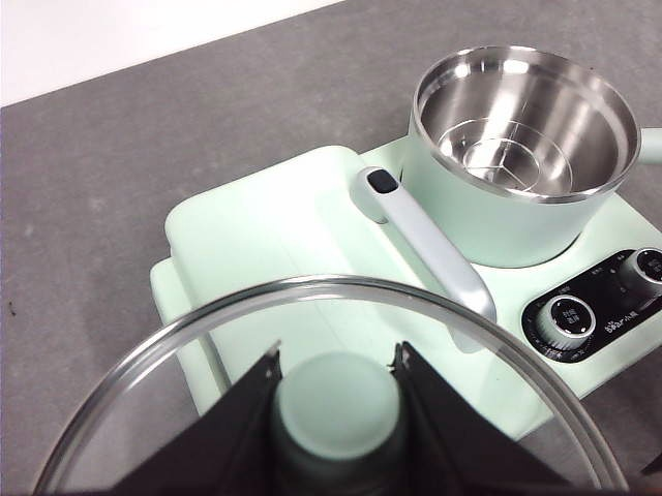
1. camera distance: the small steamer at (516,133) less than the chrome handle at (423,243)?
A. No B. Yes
A
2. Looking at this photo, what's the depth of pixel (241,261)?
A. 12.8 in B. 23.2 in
A
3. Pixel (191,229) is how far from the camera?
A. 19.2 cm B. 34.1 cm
B
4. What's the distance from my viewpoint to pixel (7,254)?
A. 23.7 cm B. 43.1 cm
B
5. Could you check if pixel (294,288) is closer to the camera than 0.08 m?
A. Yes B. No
B
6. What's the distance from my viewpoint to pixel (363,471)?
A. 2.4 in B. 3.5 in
B
